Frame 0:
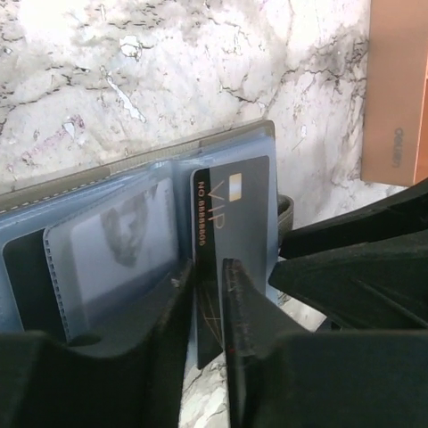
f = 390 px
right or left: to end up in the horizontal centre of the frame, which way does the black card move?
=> Right
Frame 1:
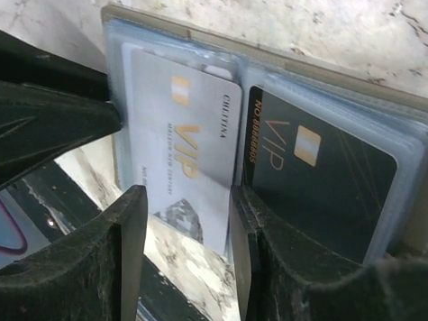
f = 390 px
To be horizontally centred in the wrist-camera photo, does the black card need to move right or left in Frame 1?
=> Left
